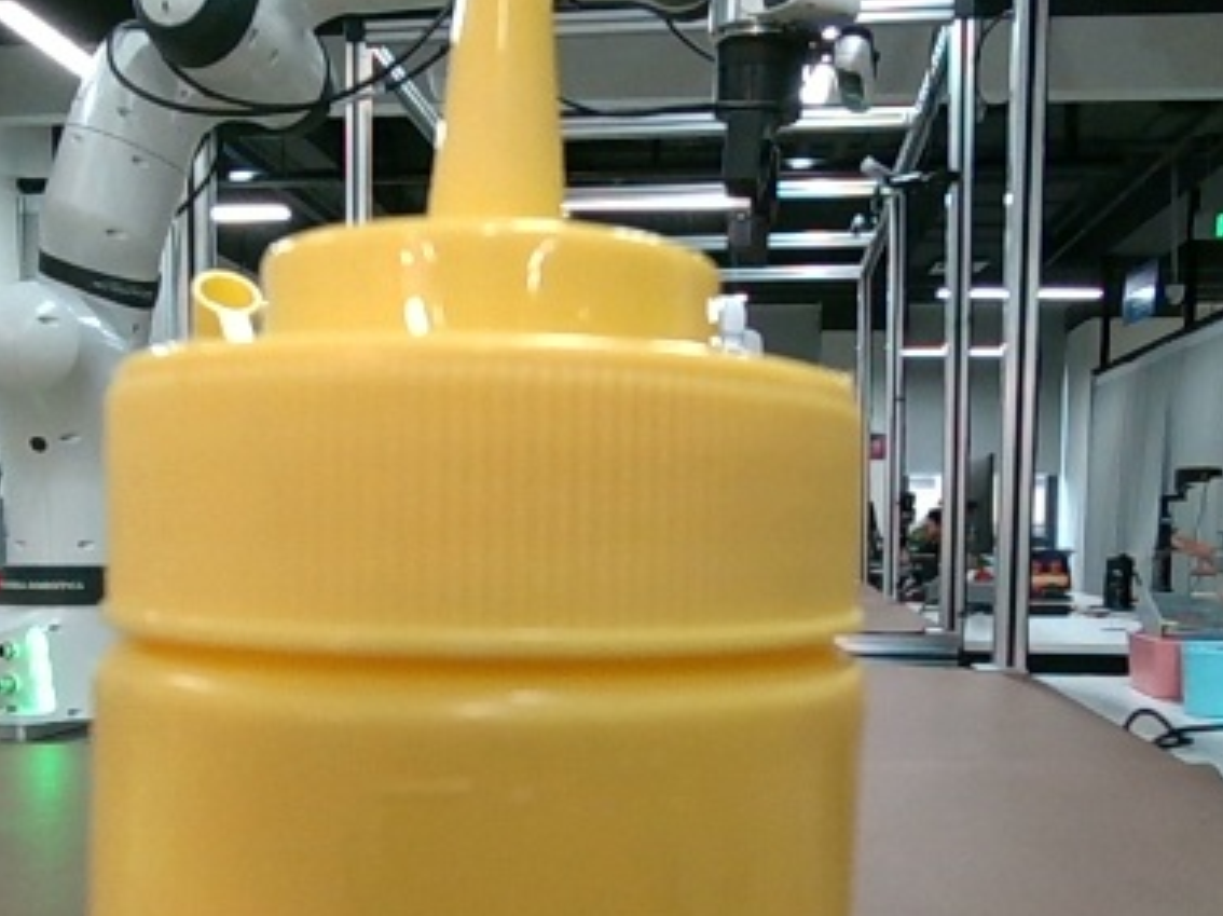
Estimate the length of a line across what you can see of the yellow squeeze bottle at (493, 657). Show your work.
Real size ≈ 5.3 cm
Edges: (117, 648), (851, 667)
Apparent size = sqrt((851 - 117)^2 + (667 - 648)^2) = 734 px
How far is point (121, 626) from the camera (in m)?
0.09
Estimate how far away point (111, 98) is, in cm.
108.6
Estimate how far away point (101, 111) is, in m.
1.09
